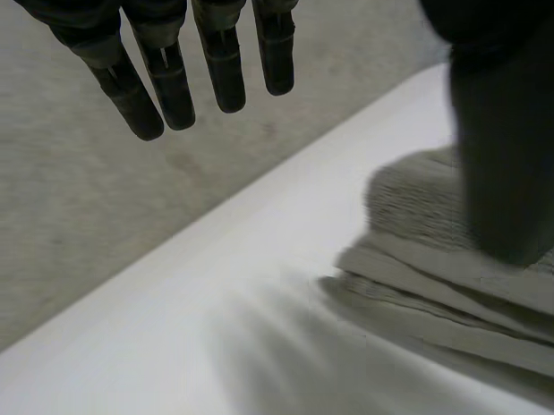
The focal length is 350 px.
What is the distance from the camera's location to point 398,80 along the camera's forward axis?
0.835 m

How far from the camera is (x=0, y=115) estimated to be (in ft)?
1.679

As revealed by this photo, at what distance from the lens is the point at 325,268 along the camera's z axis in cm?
32.4

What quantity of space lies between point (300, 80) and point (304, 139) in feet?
0.387

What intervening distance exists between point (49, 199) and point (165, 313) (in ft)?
1.009

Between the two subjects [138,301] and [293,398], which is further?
[138,301]

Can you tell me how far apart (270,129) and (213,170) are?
144 millimetres

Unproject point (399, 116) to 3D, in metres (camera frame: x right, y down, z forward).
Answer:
(0.211, -0.157, 0.603)

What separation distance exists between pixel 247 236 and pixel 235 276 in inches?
3.50

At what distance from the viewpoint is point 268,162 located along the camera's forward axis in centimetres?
70.9

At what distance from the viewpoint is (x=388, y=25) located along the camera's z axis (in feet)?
2.636

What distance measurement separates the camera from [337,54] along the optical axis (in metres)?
0.753

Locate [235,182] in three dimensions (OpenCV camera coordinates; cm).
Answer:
(-8.0, -4.9, 68.4)

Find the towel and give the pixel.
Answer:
[442,279]

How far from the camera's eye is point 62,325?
0.521 meters

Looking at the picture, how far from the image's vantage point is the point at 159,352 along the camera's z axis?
0.336 meters

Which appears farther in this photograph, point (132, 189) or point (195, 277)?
point (132, 189)

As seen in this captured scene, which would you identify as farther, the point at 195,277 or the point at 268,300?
the point at 195,277
